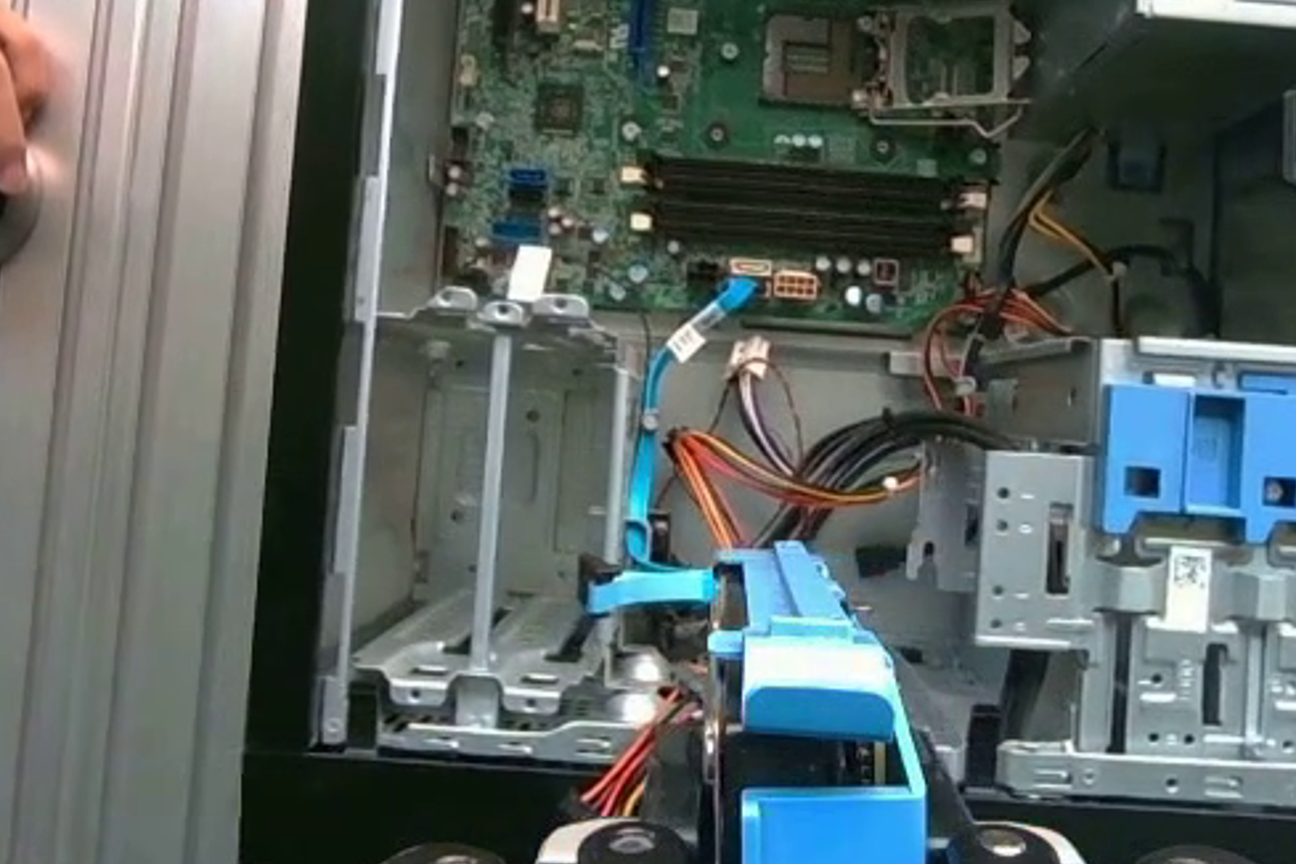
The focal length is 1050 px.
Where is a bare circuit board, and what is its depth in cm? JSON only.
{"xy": [738, 46], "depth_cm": 47.1}
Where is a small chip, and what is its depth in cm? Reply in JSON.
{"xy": [555, 99], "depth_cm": 46.8}
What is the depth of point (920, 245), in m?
0.465
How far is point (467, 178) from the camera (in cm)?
46.4
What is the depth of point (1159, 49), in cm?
36.0
